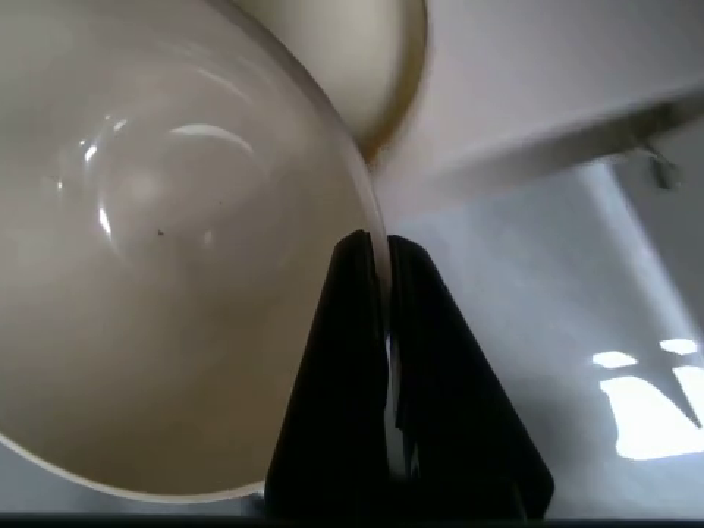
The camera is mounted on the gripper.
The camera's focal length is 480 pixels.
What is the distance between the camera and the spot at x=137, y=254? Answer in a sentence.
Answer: Looking through the camera, the spot at x=137, y=254 is about 18.1 cm away.
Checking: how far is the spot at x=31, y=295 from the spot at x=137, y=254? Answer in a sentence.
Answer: The segment joining the spot at x=31, y=295 and the spot at x=137, y=254 has a length of 3.8 cm.
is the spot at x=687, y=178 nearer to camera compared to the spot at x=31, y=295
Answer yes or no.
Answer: no
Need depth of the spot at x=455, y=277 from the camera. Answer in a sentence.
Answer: The depth of the spot at x=455, y=277 is 63.7 cm.
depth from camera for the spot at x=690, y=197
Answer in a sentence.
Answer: From the viewpoint of this photo, the spot at x=690, y=197 is 33.2 cm away.
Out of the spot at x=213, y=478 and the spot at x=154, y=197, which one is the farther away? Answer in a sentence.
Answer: Between the spot at x=213, y=478 and the spot at x=154, y=197, the object deeper in the scene is the spot at x=154, y=197.
